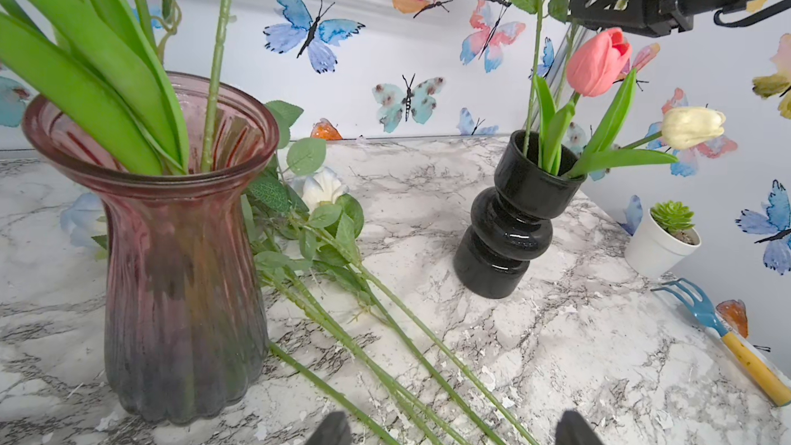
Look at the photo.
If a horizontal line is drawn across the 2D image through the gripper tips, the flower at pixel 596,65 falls above it.
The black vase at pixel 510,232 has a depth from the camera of 42 cm.
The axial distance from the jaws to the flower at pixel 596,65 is 21 cm.
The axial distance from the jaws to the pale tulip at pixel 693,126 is 23 cm.
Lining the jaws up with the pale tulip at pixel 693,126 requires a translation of 20 cm right and 1 cm up.
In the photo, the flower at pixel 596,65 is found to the right of the gripper.
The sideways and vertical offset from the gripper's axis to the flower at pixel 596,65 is 10 cm right and 6 cm up.
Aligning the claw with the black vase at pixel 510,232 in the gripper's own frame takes 7 cm right and 12 cm down.
